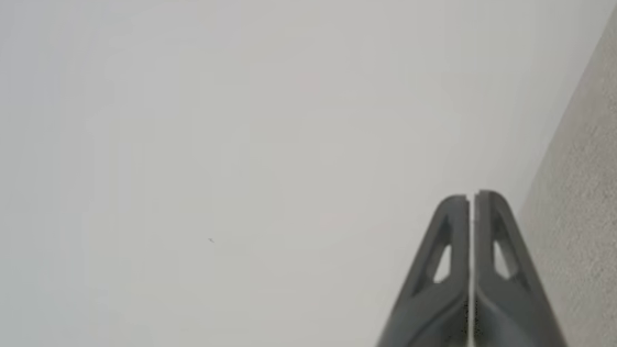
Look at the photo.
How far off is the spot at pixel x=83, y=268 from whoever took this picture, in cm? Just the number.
76.9
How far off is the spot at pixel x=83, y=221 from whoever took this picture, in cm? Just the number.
73.0
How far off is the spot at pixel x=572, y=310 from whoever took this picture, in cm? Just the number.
28.9
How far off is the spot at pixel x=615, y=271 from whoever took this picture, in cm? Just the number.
25.0
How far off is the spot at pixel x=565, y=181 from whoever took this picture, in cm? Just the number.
33.9
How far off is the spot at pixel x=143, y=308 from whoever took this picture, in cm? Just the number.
80.0
